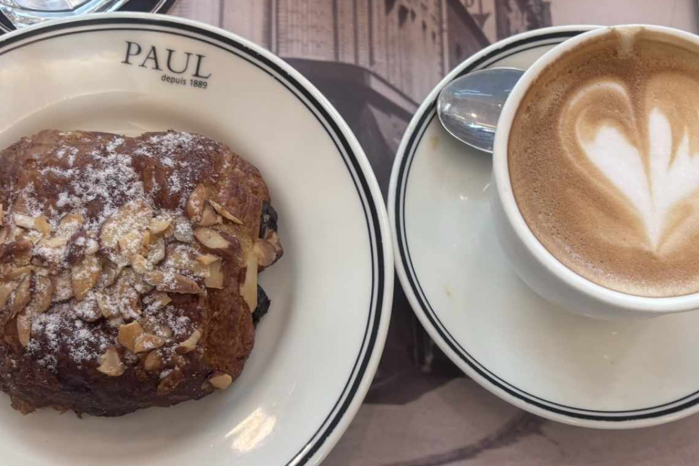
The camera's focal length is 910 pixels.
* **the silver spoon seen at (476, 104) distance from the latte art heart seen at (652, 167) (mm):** 73
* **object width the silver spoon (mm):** 33
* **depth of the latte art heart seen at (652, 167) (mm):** 308
